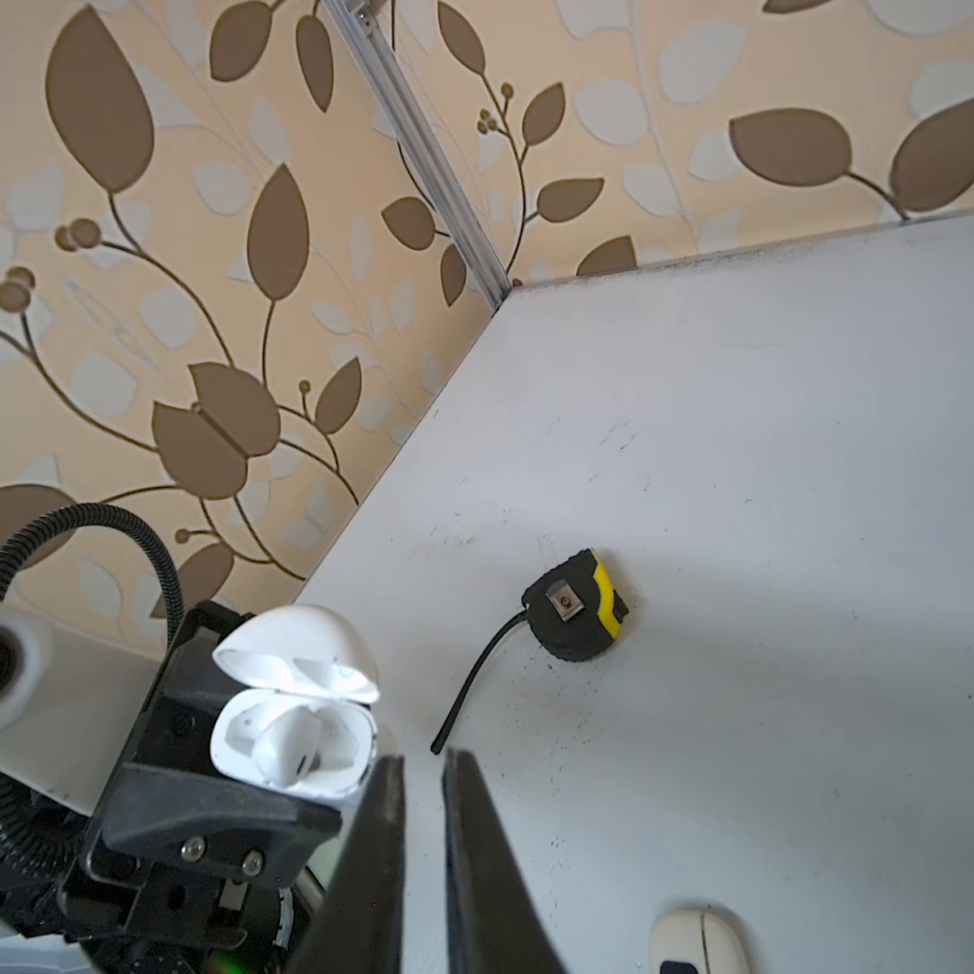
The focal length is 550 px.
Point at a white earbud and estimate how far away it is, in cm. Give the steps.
Position in the image: (286, 742)
Edge pixels: (270, 723), (310, 769)
Apparent span = √((310 - 270)² + (769 - 723)²) = 61 px
Physical span ≈ 1.5 cm
Distance = focal length · physical span / apparent span = 550 · 1.5 / 61 = 13.5 cm
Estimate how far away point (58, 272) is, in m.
0.545
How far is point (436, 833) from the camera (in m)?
0.396
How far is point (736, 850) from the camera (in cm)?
29.9
